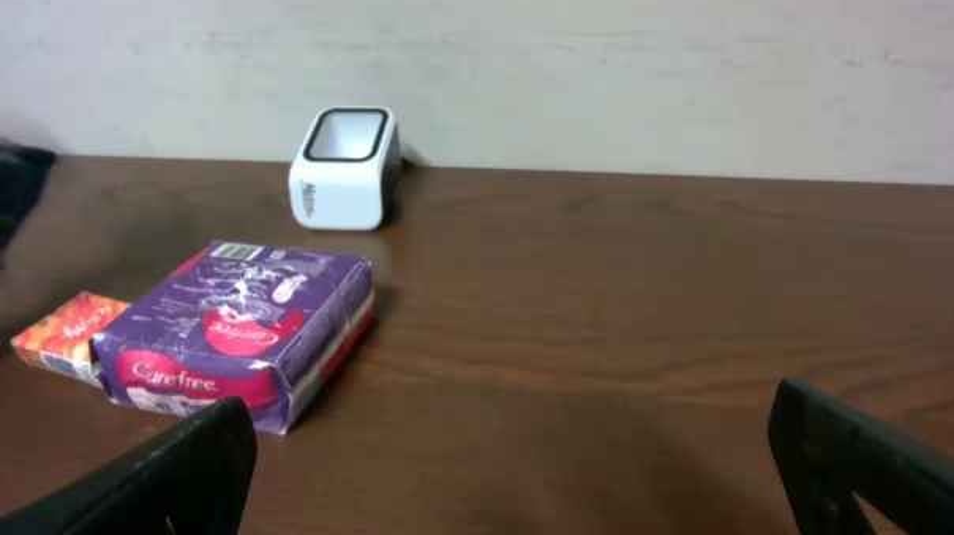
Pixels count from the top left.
**Question:** Would panning the wrist camera slightly left bring the orange packet near (x=51, y=344) nearer the image centre?
**Answer:** Yes.

**Question:** Tallying items from right to left across the image, does the orange packet near (x=51, y=344) get tallied before the barcode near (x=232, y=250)?
**Answer:** No.

**Question:** For 'the gripper does not have the barcode on its ___ side' to be inaccurate in the camera view, which word goes in the blank, left or right?
**Answer:** Left.

**Question:** If this photo were flipped left to right, which half would the purple pack appear in, right or left?
**Answer:** Right.

